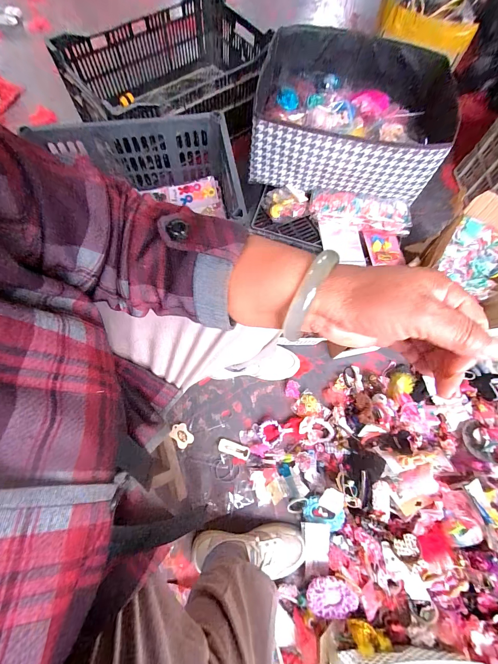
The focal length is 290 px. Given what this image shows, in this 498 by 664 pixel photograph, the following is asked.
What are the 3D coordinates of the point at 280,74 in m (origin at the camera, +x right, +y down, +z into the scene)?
(0.080, -0.660, 0.742)

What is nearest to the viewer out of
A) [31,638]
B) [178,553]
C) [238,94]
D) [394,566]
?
[31,638]

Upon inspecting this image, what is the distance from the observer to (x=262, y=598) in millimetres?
469

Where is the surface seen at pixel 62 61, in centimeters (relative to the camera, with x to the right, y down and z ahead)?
(-56.8, -82.2, 88.1)

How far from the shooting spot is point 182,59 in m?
1.241

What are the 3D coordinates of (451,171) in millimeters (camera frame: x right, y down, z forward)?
(729, -579, 1045)

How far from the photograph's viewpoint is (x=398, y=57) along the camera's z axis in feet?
2.264

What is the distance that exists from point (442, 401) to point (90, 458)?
0.819m

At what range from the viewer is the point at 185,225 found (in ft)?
0.731

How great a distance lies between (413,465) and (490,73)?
1.369 m

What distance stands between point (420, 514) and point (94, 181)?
30.91 inches

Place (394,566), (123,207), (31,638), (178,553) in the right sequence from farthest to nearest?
(178,553) > (394,566) > (123,207) > (31,638)

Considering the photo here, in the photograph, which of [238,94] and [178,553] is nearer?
[178,553]

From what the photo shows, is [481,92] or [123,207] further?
[481,92]

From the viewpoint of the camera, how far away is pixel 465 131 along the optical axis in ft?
4.113

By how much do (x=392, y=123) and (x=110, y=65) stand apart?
1.025 m

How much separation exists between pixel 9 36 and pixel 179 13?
99.1cm

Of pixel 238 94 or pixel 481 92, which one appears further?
pixel 481 92

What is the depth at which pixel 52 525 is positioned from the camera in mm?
163

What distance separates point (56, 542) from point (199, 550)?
547 millimetres

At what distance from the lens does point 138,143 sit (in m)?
0.764

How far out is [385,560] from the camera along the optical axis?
588 mm

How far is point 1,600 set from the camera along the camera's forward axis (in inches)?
5.49
